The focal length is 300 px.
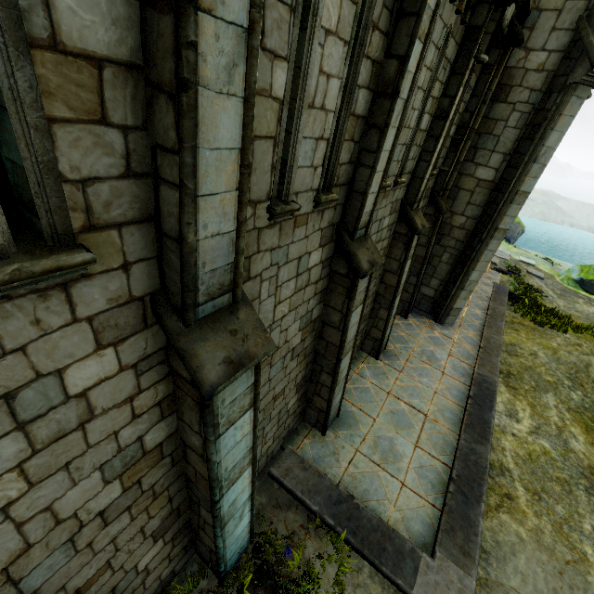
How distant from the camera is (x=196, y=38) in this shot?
153 centimetres

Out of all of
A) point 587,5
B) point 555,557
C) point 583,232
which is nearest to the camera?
point 555,557

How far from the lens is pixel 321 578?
4805 mm

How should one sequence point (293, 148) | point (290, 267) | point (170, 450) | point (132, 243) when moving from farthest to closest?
point (290, 267)
point (170, 450)
point (293, 148)
point (132, 243)

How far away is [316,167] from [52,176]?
2681 millimetres

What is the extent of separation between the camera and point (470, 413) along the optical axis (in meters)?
8.24

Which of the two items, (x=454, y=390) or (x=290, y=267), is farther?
(x=454, y=390)

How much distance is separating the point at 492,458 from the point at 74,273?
9.49 meters

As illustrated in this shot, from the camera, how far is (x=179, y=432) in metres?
3.38

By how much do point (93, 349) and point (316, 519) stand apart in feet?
18.4

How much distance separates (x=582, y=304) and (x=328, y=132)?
21.6 meters

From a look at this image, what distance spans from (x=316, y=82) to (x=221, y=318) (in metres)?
2.49

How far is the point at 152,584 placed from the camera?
4.20 metres

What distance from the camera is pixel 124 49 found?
1563mm

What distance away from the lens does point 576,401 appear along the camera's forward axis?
9.93 metres

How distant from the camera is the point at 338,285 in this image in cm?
528

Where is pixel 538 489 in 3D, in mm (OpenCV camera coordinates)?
(5727, 4562, 7035)

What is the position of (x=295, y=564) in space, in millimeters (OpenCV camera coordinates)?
(-23, 4501, 4992)

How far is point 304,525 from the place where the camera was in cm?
560

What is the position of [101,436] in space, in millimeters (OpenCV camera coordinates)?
(-1650, 1179, 2508)

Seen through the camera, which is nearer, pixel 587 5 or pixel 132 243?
pixel 132 243

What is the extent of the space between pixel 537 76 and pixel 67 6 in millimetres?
11490

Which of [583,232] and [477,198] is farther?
[583,232]
